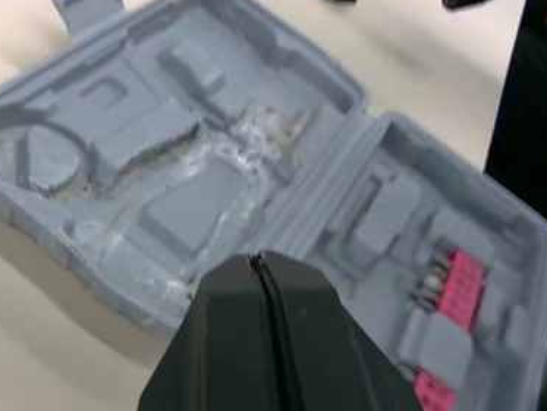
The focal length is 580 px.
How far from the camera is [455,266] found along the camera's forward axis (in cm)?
28.0

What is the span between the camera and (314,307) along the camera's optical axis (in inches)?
2.92

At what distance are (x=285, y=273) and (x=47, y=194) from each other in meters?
0.16

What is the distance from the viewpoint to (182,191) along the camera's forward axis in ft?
0.81

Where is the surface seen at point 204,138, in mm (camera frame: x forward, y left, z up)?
(271, 33, 31)

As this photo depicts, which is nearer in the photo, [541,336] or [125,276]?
[125,276]

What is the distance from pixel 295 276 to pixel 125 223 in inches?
6.18

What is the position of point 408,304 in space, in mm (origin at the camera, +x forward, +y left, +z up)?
(263, -59, -45)

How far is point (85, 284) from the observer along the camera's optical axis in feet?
0.67

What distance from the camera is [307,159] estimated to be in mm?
290

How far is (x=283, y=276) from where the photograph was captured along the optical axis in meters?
0.08

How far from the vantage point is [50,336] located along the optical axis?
19.2cm

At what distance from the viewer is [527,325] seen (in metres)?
0.28

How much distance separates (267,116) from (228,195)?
0.06m

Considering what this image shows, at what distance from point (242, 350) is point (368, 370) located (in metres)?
0.01

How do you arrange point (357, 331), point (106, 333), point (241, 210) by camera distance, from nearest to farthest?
point (357, 331) → point (106, 333) → point (241, 210)

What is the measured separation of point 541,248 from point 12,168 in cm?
27.3

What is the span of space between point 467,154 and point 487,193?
0.06 meters

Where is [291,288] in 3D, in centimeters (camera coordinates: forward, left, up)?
(7.7, -0.2, -1.1)

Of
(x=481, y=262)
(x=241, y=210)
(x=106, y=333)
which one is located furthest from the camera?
(x=481, y=262)

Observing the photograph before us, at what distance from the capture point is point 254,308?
2.88 inches

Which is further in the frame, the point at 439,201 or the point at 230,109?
the point at 439,201

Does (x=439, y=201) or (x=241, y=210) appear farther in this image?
(x=439, y=201)
